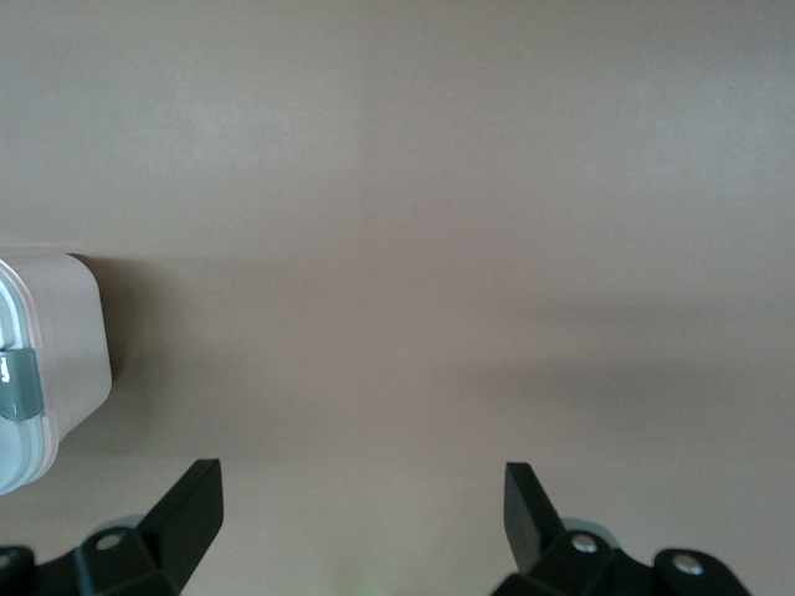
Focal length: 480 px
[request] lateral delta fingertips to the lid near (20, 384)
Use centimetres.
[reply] left: 32.0 centimetres
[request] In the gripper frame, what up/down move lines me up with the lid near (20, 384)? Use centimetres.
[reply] down: 4.4 centimetres
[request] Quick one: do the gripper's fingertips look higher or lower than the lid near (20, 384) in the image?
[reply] lower
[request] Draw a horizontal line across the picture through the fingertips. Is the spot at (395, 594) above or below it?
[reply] below
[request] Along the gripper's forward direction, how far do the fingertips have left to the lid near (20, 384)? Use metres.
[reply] around 0.253 metres
